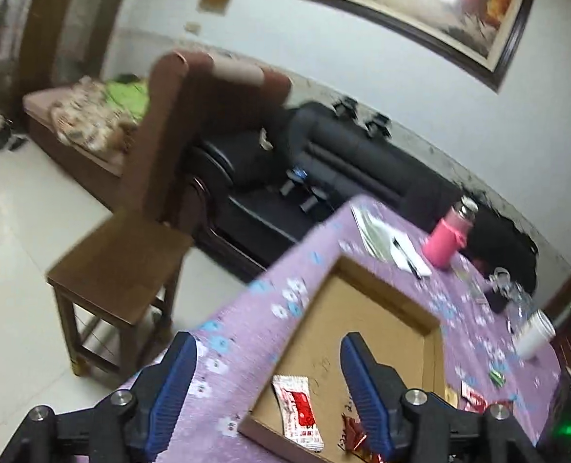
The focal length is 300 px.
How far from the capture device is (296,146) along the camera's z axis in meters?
1.616

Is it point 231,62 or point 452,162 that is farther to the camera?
point 452,162

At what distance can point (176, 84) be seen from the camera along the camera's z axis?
100.7 cm

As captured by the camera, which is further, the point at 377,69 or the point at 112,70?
the point at 112,70

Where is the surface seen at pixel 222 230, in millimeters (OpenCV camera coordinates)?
(-285, -5, 1341)

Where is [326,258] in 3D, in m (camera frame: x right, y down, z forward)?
(0.065, 0.041, 0.469)

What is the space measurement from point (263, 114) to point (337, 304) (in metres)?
1.503

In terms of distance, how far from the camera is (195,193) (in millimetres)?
1360

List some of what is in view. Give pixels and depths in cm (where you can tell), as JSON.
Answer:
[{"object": "white cup", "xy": [533, 334]}, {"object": "pink bottle", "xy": [448, 241], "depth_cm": 63.2}, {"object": "shallow cardboard box", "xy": [370, 317], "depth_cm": 40.2}, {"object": "wooden stool", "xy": [116, 273], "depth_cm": 60.3}, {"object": "white-and-red snack packet", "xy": [299, 412], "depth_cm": 23.1}, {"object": "pen", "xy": [407, 258], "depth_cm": 61.8}]

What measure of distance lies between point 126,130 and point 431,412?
157.2 centimetres

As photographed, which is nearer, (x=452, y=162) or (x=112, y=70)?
(x=452, y=162)

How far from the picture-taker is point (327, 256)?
1.553 ft

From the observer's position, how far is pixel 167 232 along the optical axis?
79.2 cm

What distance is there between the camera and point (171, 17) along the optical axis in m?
1.921

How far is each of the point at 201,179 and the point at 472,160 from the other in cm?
152.1

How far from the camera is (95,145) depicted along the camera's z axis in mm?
1242

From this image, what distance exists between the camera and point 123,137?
49.19 inches

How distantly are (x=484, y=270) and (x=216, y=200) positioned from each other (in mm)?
1421
